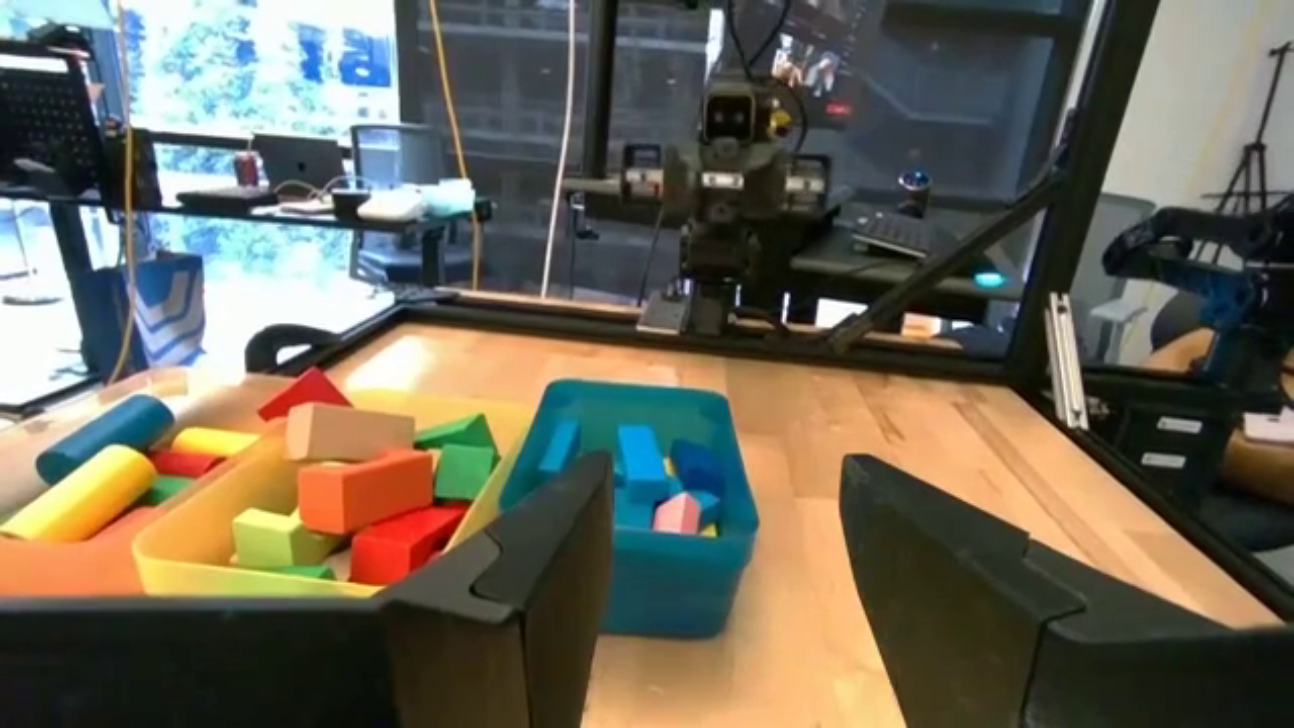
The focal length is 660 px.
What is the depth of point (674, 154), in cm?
56.0
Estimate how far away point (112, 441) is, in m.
0.36
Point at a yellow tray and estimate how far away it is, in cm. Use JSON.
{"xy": [187, 542], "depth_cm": 29.2}
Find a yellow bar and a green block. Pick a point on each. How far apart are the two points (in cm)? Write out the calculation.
Yellow bar: at (77, 506), depth ≈ 31.7 cm
Green block: at (466, 466), depth ≈ 36.9 cm
Difference in the image plane ≈ 17.7 cm
Depth difference = 36.9 − 31.7 = 5.2 cm
Distance = √(difference in the image plane² + depth difference²) = √(17.7² + 5.2²) = 18.4 cm
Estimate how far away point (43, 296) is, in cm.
333.7
